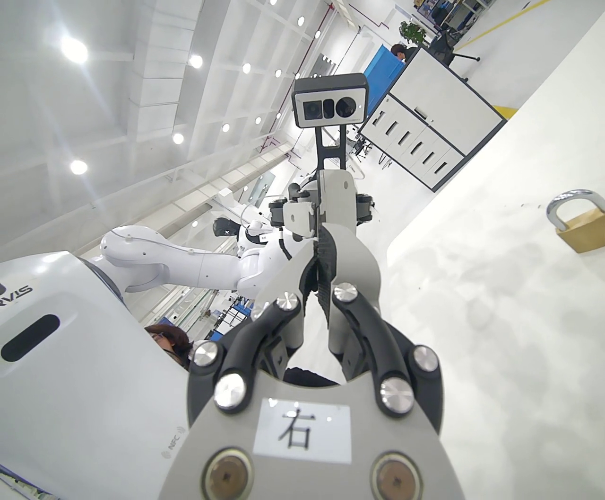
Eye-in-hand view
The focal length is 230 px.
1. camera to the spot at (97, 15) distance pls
192.2 cm
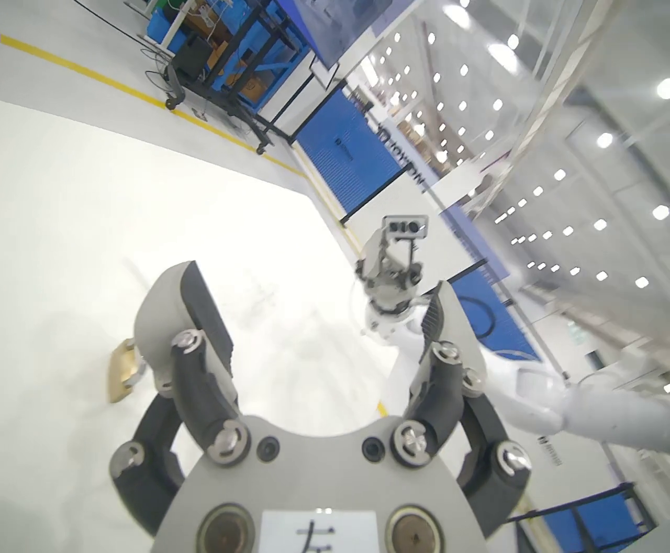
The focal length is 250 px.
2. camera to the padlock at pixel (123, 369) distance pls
19.2 cm
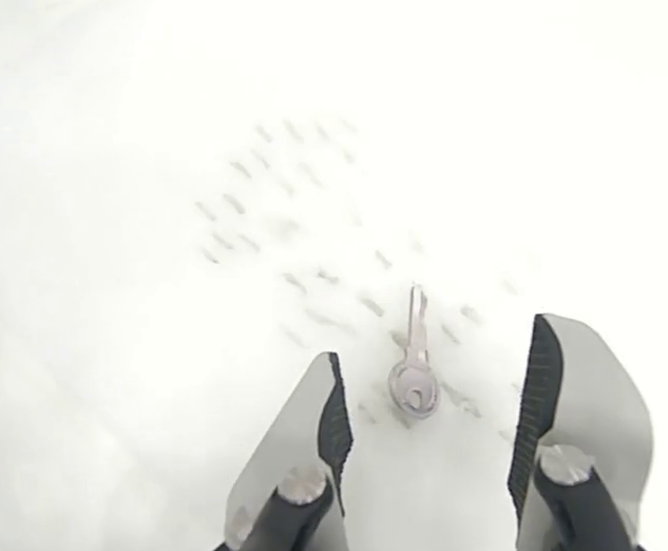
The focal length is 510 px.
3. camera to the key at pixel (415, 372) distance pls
15.1 cm
